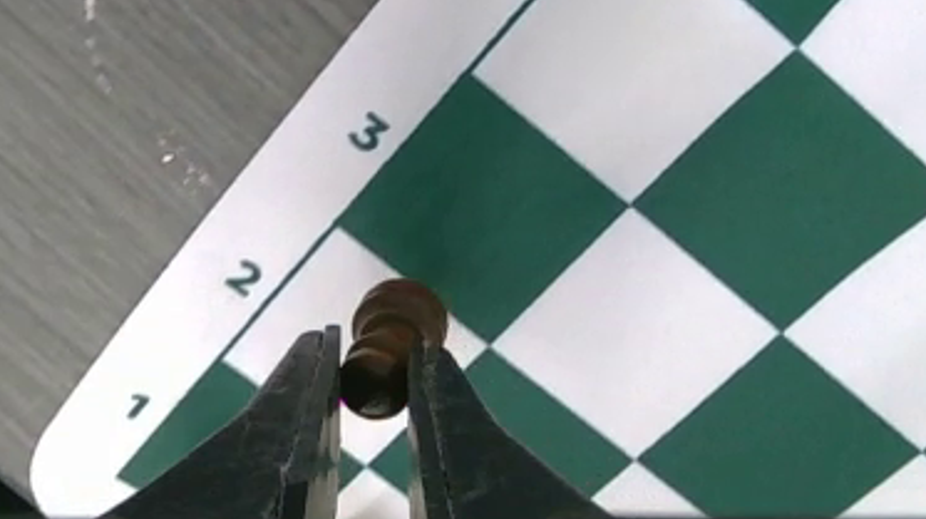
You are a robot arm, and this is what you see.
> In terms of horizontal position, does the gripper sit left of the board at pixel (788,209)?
Yes.
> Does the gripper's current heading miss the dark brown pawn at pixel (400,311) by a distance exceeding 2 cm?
No.
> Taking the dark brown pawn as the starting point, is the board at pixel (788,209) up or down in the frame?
Up.
